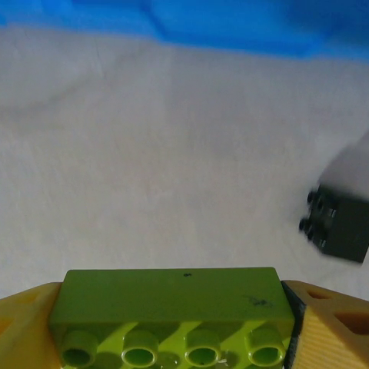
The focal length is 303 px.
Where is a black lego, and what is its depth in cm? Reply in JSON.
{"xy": [341, 223], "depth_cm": 14.2}
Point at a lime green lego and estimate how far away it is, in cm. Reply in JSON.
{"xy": [165, 304], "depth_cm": 8.0}
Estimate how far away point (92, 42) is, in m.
0.176
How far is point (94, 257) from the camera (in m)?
0.199
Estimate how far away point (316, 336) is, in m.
0.068
